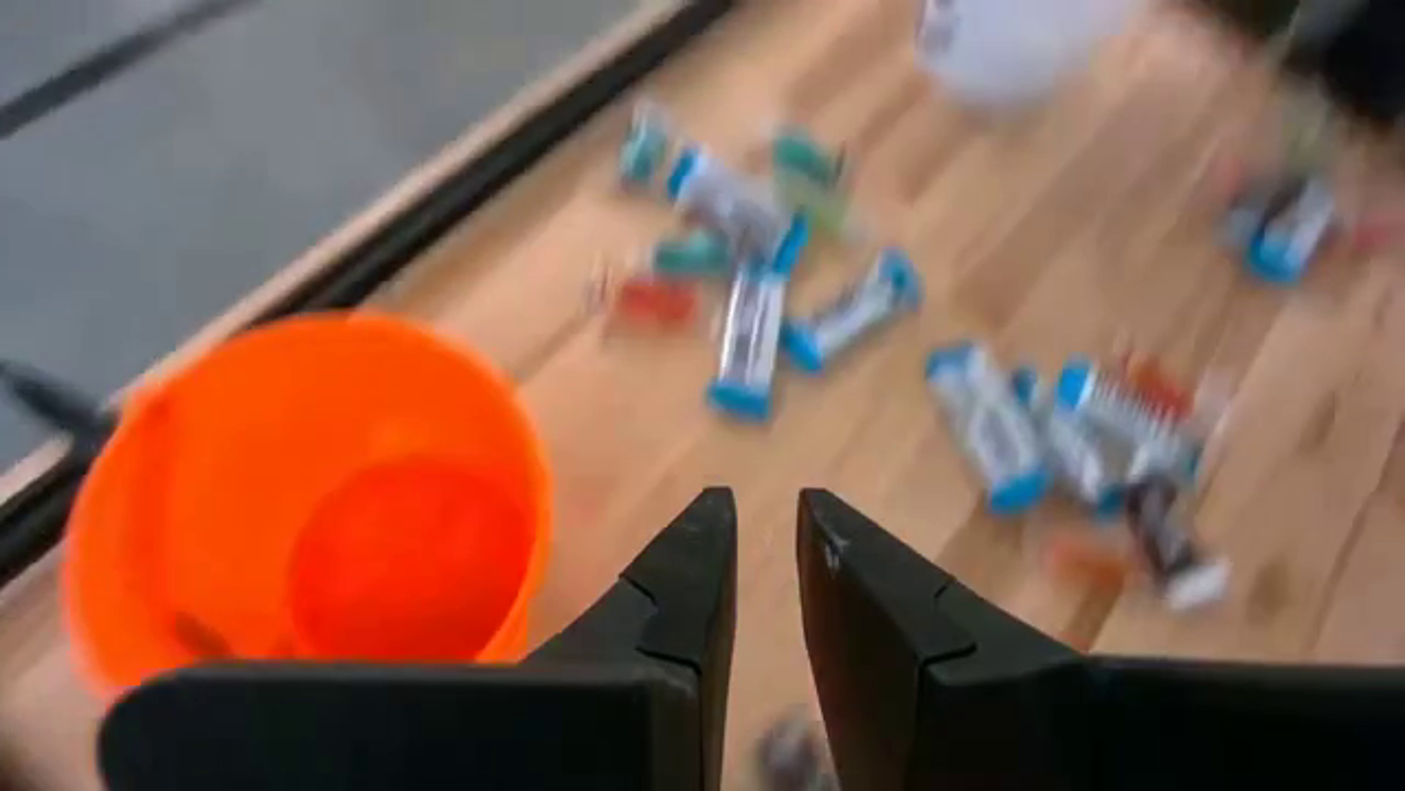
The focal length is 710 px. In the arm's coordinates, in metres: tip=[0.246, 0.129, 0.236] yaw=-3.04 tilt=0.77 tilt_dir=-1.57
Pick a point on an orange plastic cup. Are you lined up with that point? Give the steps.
Orange plastic cup: at (310, 524)
Spot straight below the gripper: (681, 655)
Offset right in the picture ~ -0.177 m
Offset up in the picture ~ 0.056 m
Picture right, in the arm's axes = (cos(yaw), sin(yaw)) = (cos(-3.04), sin(-3.04)) = (-0.995, -0.101)
Picture up, in the arm's axes = (-sin(yaw), cos(yaw)) = (0.101, -0.995)
Move = offset right * picture right + offset up * picture up = -0.177 * (-0.995, -0.101) + 0.056 * (0.101, -0.995) = (0.182, -0.038) m
Goal = tip + move = (0.246, 0.129) + (0.182, -0.038) = (0.428, 0.091) m
Length of the move = sqrt(0.182**2 + (-0.038)**2) = 0.186 m
Lined up (within 0.02 m)? 0.186 >= 0.02, so no
